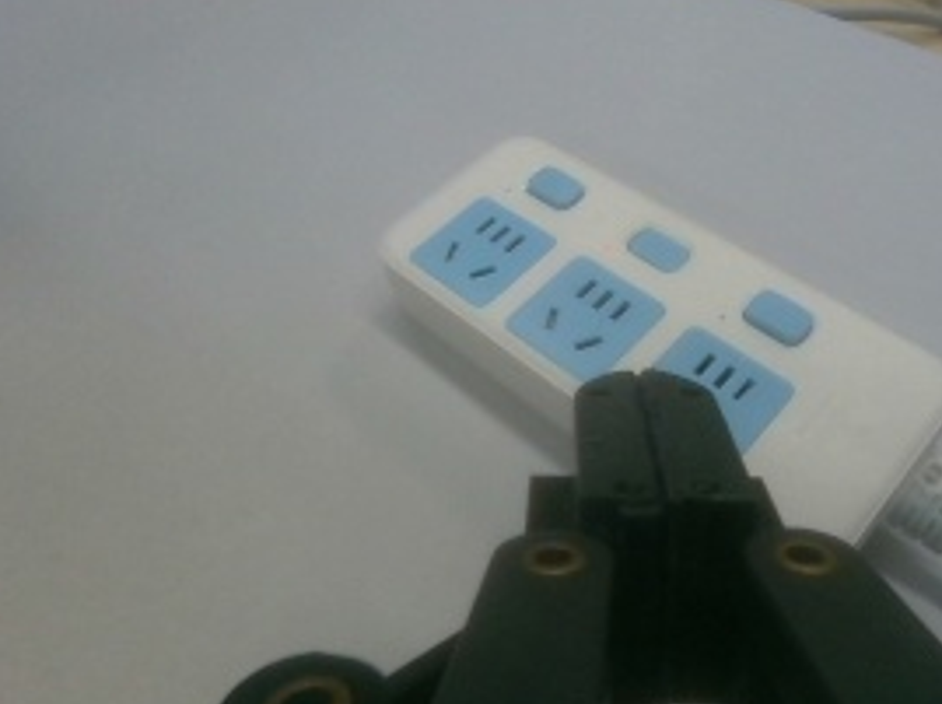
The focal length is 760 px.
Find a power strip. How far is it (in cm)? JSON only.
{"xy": [569, 281], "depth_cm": 22.4}
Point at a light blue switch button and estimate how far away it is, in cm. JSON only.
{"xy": [779, 320], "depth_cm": 20.7}
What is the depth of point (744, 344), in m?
0.207
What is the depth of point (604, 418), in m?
0.105
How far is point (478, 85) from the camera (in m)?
0.337
